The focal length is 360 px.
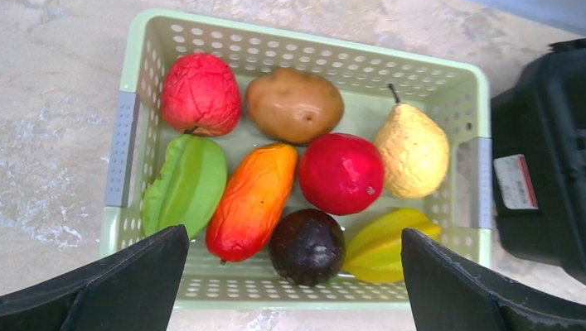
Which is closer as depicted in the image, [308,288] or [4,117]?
[308,288]

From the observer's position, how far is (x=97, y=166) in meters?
0.320

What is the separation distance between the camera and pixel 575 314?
0.198ft

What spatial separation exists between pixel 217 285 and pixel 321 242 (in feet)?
0.297

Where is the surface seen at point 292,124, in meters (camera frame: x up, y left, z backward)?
(0.035, 0.000, -0.308)

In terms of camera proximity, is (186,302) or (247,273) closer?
(186,302)

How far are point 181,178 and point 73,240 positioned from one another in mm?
114

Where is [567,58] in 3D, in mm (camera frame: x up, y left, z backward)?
(87, -223, -280)

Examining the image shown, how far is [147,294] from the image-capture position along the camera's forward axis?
4.40 inches

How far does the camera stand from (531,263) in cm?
39.2

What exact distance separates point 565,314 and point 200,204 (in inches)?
10.14

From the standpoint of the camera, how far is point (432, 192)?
1.168 ft

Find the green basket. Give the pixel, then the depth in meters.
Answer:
(302,45), 0.293 meters

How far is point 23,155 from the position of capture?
1.018ft

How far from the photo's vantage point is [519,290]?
8.0 cm

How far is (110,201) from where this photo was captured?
0.240m

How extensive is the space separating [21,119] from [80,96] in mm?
49
